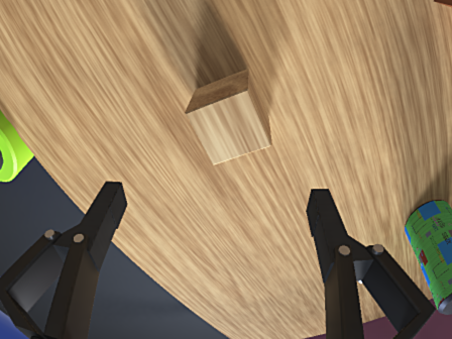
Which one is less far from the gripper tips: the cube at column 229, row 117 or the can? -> the cube
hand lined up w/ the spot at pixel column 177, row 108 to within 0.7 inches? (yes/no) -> no
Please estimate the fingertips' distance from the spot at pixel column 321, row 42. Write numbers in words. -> six inches
